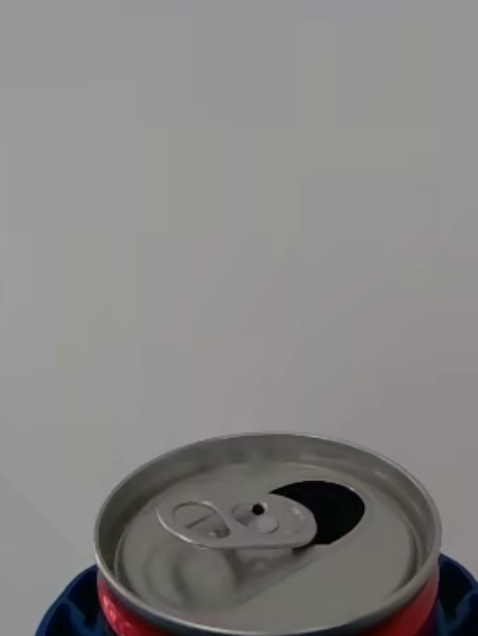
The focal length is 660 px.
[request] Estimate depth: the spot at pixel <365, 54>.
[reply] Somewhere near 19.1 cm.
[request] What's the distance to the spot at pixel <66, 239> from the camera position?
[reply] Estimated at 29.3 cm.
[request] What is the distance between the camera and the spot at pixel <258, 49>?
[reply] Roughly 21.2 cm from the viewpoint.
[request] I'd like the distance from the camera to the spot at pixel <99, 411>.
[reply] The spot at pixel <99, 411> sits about 30.6 cm away.
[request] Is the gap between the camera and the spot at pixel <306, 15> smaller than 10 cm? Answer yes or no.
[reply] no
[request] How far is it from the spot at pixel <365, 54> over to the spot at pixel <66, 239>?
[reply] Looks like 15.7 cm.
